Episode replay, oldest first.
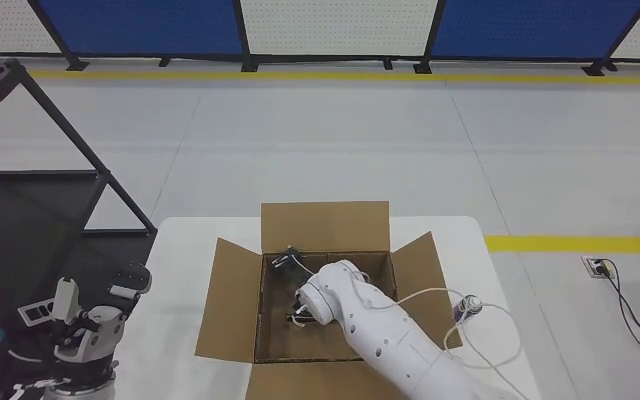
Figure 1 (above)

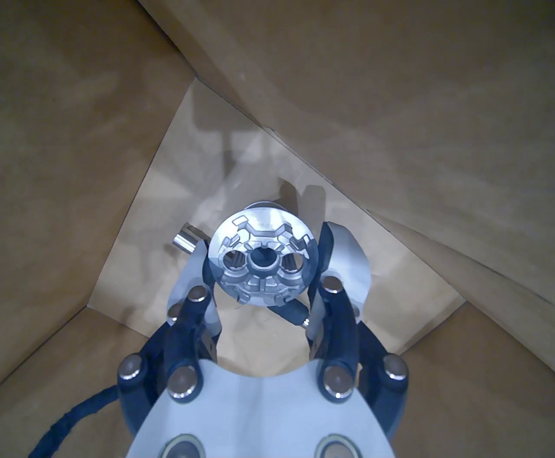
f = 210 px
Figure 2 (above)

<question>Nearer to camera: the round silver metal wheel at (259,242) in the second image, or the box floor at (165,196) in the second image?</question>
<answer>round silver metal wheel</answer>
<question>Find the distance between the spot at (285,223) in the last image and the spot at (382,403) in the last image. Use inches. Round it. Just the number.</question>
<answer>3</answer>
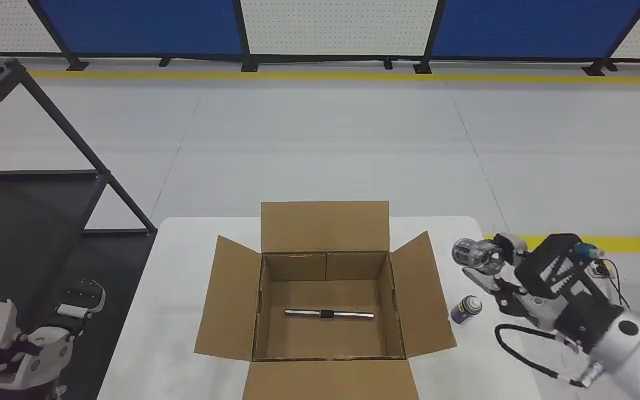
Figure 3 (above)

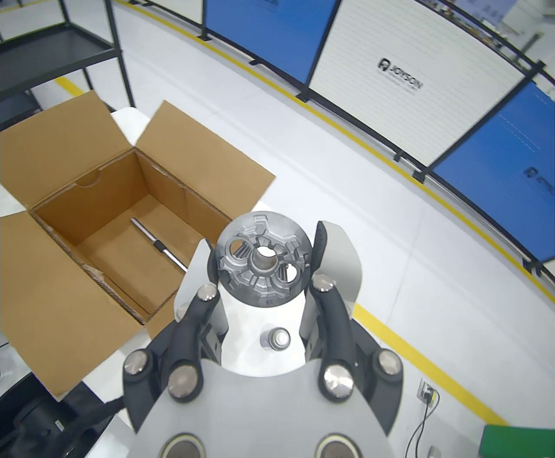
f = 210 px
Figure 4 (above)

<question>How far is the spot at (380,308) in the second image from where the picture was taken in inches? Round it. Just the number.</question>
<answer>7</answer>
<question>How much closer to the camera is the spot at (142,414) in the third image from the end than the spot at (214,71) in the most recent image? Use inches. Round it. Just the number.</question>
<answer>78</answer>
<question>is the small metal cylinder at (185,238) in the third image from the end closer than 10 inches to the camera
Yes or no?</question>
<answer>yes</answer>
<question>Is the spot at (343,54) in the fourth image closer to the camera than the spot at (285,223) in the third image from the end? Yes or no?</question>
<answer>no</answer>
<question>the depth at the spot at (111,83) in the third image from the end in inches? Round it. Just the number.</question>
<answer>3</answer>
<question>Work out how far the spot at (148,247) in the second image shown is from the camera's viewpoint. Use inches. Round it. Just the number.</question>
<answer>7</answer>
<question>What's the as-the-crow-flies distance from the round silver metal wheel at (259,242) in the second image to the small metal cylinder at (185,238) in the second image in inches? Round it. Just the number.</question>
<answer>3</answer>
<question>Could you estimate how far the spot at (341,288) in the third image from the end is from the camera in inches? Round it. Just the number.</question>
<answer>3</answer>
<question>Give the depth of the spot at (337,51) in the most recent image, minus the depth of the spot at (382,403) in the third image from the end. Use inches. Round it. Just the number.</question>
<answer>66</answer>
